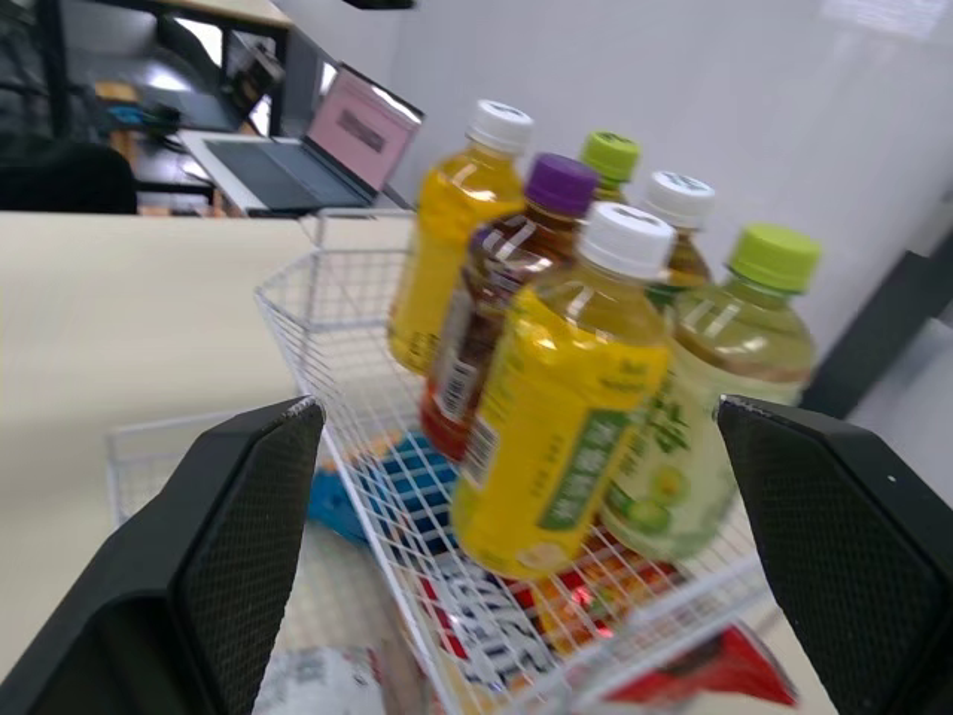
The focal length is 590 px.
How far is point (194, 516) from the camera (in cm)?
6.3
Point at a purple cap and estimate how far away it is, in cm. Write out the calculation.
Pixel: (560, 185)
Opposite edges: (530, 174), (592, 195)
Size in the image = √((592 − 530)² + (195 − 174)²) = 65 px
True size ≈ 2.8 cm
Depth = focal length × true size ÷ size in the image = 590 × 2.8 ÷ 65 = 25.4 cm
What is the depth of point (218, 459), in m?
0.072
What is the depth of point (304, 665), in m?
0.302
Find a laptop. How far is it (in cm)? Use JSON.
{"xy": [346, 157], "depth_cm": 121.2}
